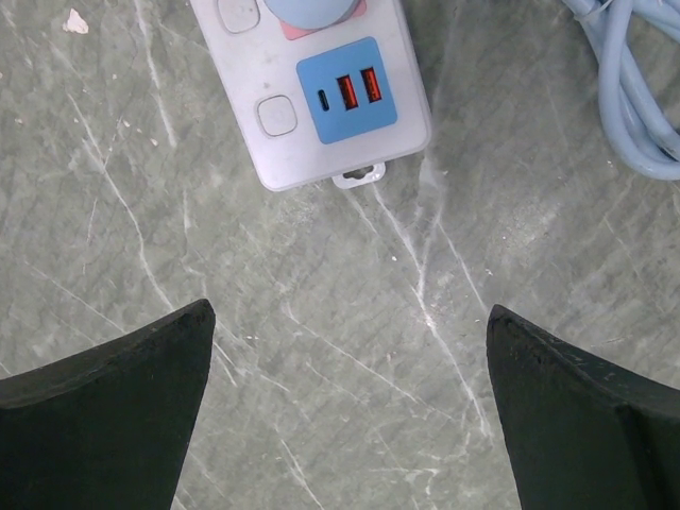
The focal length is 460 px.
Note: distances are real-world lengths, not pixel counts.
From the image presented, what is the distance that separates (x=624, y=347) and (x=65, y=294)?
1.074 ft

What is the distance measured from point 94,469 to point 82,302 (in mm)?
232

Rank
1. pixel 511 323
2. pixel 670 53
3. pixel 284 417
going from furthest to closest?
pixel 284 417 > pixel 670 53 > pixel 511 323

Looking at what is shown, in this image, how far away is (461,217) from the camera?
22.7 centimetres

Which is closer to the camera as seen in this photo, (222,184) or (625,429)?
(625,429)

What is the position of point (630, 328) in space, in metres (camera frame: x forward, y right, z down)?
(0.233, 0.155, 0.039)

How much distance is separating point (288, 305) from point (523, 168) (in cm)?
14.6

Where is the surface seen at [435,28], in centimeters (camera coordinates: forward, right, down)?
(19.7, 4.2, -9.9)

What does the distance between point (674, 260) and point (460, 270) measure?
105mm

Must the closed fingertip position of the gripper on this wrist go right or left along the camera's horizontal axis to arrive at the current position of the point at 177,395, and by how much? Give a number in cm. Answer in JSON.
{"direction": "left", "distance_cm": 4.6}

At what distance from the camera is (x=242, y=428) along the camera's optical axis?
0.31 m

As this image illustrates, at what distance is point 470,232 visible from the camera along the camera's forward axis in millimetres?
229

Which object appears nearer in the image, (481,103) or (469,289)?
(481,103)

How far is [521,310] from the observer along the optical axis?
0.24 m

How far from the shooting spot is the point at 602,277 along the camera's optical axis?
226mm

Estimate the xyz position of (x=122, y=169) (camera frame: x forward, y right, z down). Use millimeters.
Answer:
(250, -115, -45)

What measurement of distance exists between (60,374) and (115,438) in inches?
0.67

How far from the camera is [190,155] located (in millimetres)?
240

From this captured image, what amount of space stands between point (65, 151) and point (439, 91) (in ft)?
0.65

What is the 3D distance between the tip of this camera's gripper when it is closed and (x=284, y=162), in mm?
82

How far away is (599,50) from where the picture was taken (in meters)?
0.17

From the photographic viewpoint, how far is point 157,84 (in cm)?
22.9

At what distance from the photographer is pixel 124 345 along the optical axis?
0.10 metres

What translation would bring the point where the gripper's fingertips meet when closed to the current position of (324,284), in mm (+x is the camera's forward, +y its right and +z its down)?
(106, -11, -2)

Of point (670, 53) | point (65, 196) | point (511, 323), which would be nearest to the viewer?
point (511, 323)

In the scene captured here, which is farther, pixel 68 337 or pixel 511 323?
pixel 68 337

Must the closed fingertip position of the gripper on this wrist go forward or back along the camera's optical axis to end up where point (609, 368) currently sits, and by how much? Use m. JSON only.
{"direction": "back", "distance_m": 0.060}
